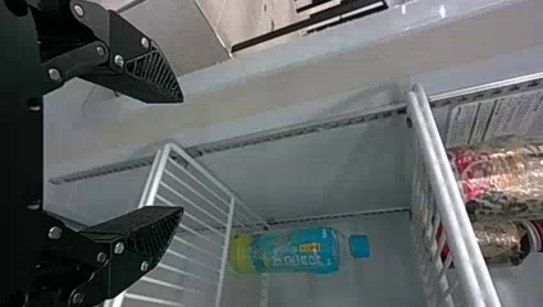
distant one of the blue-capped bottle at x=291, y=250, point x=311, y=225	Point x=311, y=225
point x=192, y=155 depth (from camera)	383 mm
farther of point x=497, y=155 and point x=468, y=117	Point x=468, y=117
point x=501, y=28 vs point x=433, y=239 farther	Point x=433, y=239
d(the blue-capped bottle at x=291, y=250, point x=365, y=63)	267 mm
point x=365, y=63 range from camera	248 mm
